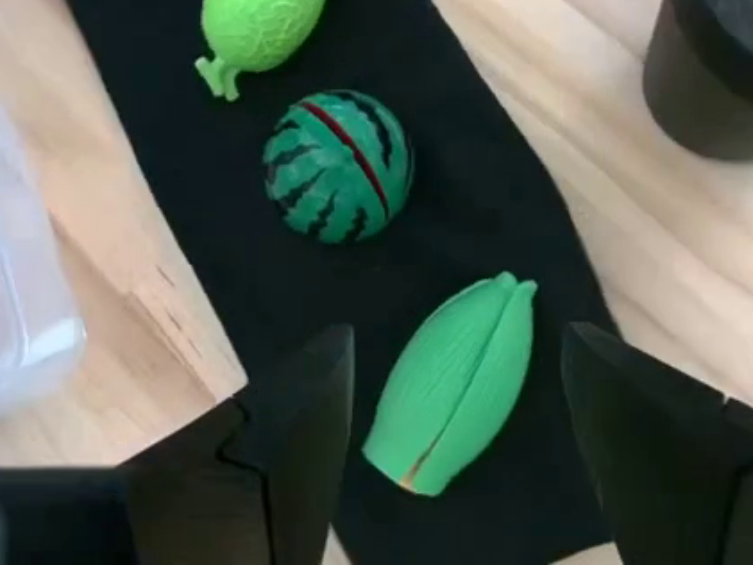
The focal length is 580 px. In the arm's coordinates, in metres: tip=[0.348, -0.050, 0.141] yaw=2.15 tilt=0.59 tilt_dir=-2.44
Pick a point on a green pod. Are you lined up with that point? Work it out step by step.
Green pod: pixel (456, 385)
Spot straight below the gripper: (465, 366)
Error right in the picture: about -0.003 m
Error up in the picture: about -0.006 m
Picture right, in the arm's axes = (cos(yaw), sin(yaw)) = (cos(2.15), sin(2.15)) = (-0.547, 0.837)
Picture up, in the arm's axes = (-sin(yaw), cos(yaw)) = (-0.837, -0.547)
Move = error right * picture right + error up * picture up = -0.003 * (-0.547, 0.837) + (-0.006) * (-0.837, -0.547) = (0.007, 0.001) m
Goal = tip + move = (0.348, -0.050) + (0.007, 0.001) = (0.355, -0.049) m
Distance to move = sqrt(0.007^2 + 0.001^2) = 0.007 m
Lined up (within 0.02 m)? 0.007 < 0.02, so yes
